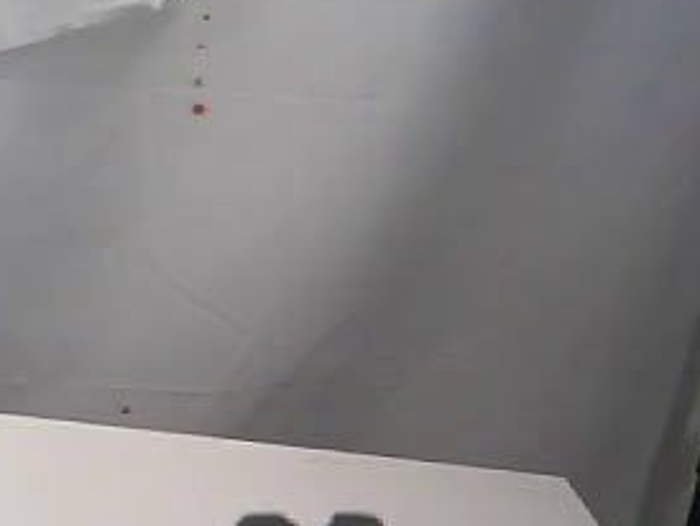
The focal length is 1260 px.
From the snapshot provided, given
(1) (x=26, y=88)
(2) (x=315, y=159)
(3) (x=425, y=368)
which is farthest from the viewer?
(3) (x=425, y=368)

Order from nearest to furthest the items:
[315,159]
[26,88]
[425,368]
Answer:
[26,88], [315,159], [425,368]

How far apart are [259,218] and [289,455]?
1.096 ft

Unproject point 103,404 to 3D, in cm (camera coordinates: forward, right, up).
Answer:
(105.2, -20.9, -12.0)

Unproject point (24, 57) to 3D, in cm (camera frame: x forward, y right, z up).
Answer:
(95.4, -24.7, 15.6)

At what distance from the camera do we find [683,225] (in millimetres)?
1092

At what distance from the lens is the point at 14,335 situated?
1.019 metres

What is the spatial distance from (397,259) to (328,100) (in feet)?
0.482

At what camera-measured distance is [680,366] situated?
1133 millimetres

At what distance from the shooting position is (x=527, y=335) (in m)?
1.104

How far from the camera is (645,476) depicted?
116.7 centimetres

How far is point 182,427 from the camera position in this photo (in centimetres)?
107.1

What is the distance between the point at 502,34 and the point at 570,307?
0.801ft

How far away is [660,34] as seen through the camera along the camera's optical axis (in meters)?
1.046

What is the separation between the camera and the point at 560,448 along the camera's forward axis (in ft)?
3.749

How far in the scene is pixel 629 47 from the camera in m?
1.045

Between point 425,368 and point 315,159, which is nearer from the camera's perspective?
point 315,159

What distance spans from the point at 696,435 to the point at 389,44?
442 millimetres

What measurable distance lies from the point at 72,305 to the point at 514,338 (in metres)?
0.381

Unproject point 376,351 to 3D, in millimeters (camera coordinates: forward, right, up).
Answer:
(1084, 23, -76)

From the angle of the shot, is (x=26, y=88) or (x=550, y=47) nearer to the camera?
(x=26, y=88)

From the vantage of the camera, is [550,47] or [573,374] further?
[573,374]

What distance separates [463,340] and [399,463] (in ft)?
1.139
